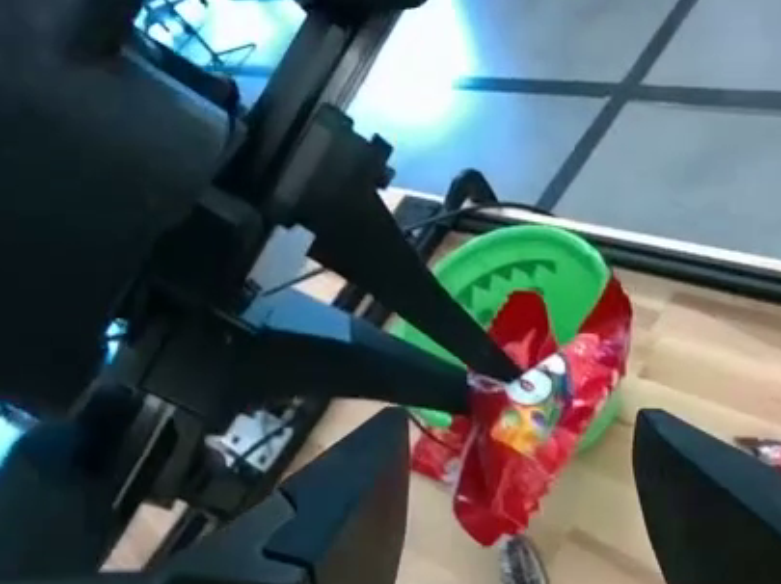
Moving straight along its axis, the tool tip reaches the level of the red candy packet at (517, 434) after one inch.
